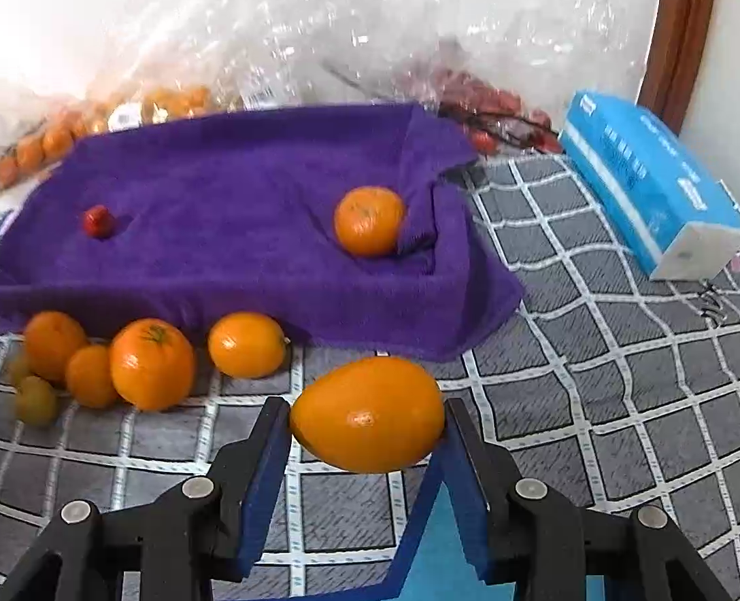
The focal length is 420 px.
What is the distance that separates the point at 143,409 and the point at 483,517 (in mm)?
163

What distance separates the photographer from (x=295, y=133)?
1.080 feet

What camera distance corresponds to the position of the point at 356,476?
0.540 feet

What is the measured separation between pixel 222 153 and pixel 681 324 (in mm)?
369

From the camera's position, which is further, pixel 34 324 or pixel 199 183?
pixel 199 183

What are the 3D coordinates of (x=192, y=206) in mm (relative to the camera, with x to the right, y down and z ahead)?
(-132, -70, 287)

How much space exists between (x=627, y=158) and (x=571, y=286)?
10.6 centimetres

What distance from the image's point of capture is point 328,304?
0.635ft

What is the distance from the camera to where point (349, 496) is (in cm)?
15.9

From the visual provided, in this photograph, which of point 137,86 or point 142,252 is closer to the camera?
point 142,252

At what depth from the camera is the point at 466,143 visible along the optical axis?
0.952 ft

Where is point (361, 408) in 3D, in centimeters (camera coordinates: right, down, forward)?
(-0.2, 2.5, 9.5)

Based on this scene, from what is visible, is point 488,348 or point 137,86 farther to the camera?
point 137,86

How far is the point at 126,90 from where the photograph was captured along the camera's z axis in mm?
361

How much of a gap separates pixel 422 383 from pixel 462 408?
0.013 m

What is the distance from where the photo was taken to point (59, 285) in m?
0.191

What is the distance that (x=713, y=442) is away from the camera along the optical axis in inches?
6.07

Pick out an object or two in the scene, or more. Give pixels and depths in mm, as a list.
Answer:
- oval orange fruit [367, 413]: 94 mm
- blue tissue pack [653, 191]: 215 mm
